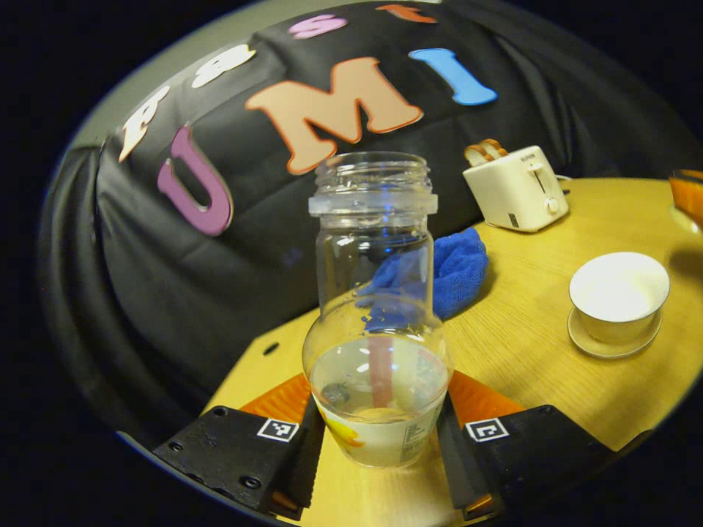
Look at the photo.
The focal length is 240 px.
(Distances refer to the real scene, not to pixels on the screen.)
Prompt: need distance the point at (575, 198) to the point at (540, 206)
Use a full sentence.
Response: The straight-line distance between the point at (575, 198) and the point at (540, 206) is 0.208 m.

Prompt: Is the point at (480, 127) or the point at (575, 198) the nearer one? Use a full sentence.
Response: Of the point at (480, 127) and the point at (575, 198), the lower depth value goes to the point at (575, 198).

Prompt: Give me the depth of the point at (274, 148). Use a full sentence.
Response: The point at (274, 148) is at a depth of 0.465 m.

